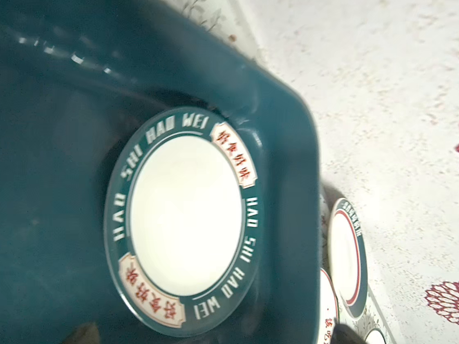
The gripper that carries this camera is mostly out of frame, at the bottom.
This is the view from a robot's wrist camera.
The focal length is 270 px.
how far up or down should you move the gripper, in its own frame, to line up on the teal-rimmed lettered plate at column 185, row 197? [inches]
1.2 in down

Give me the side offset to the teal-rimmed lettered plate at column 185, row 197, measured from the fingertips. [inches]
0.9 in to the left

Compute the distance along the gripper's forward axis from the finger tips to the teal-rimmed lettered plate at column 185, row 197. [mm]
149 mm

